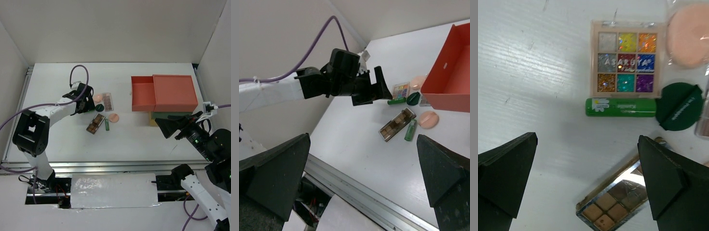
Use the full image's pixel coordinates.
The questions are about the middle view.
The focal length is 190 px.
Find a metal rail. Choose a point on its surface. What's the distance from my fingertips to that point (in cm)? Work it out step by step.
Where the fingertips would meet: pixel (362, 138), depth: about 14.9 cm
Metal rail: pixel (370, 191), depth: about 54.5 cm
Ahead = object depth - fingertip depth = 54.5 - 14.9 = 39.6 cm
Right of the fingertips: about 0.8 cm
Down from the fingertips: about 20.6 cm
Distance = sqrt(ahead^2 + right^2 + down^2) = sqrt(39.6^2 + 0.8^2 + 20.6^2) = 44.6 cm
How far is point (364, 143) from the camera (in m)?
0.662
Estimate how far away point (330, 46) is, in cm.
99.1
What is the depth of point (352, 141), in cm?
70.4
